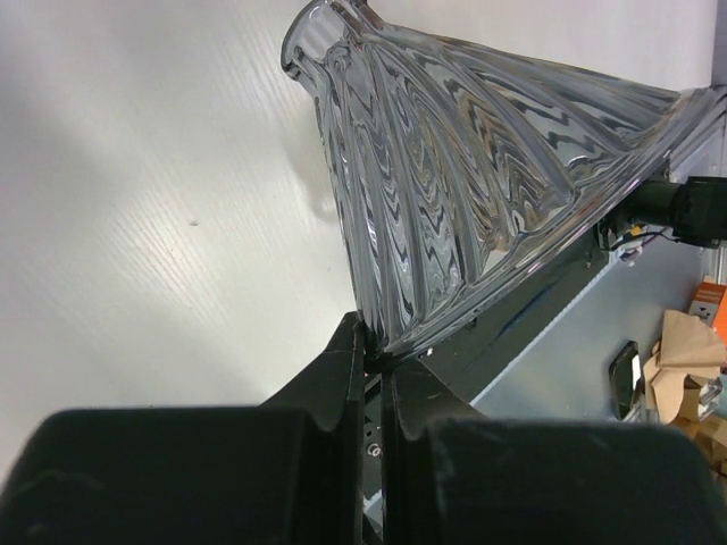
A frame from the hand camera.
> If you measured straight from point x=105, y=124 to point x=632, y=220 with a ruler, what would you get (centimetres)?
They're about 66.1 centimetres apart.
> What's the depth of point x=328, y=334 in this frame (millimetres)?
Around 404 millimetres.
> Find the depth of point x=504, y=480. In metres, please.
0.030 metres or so.
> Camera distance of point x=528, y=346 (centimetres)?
Roughly 59.8 centimetres from the viewpoint.
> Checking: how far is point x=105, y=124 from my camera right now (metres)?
Its depth is about 0.262 metres.
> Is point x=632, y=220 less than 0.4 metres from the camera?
No
